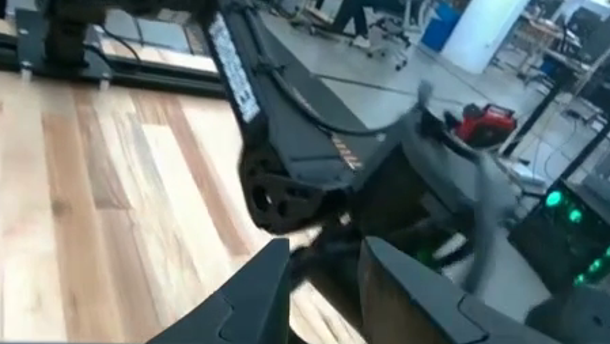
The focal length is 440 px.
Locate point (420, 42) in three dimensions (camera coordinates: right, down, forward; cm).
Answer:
(161.8, -181.8, 635.9)

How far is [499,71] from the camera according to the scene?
228.70 inches

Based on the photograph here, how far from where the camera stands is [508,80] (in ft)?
18.689

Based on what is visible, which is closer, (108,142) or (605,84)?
(108,142)

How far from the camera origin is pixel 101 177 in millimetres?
527

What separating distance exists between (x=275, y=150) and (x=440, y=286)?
0.230 metres

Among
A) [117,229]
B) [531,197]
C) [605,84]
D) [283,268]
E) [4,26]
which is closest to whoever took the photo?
[283,268]

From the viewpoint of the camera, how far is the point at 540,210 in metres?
2.848

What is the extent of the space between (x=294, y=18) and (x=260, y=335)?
5.566 meters

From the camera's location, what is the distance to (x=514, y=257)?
2.782m

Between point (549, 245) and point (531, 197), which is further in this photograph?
point (531, 197)

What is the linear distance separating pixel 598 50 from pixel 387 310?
3.703m

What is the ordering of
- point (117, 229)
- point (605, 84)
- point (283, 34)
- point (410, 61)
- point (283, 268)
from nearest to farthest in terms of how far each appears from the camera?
1. point (283, 268)
2. point (117, 229)
3. point (605, 84)
4. point (283, 34)
5. point (410, 61)

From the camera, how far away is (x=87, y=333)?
363mm

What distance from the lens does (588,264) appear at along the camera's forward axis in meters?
2.469

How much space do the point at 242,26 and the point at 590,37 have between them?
11.813 feet

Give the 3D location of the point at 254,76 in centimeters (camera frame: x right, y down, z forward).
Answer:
(-3.9, -7.2, 33.7)

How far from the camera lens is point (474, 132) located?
379.2 cm

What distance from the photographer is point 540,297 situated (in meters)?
2.505

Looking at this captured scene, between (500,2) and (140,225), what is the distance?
20.245 feet

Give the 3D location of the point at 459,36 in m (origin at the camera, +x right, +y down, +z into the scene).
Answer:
(2.033, -1.790, 5.963)

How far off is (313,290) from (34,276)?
290 millimetres

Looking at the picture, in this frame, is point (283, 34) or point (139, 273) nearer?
point (139, 273)
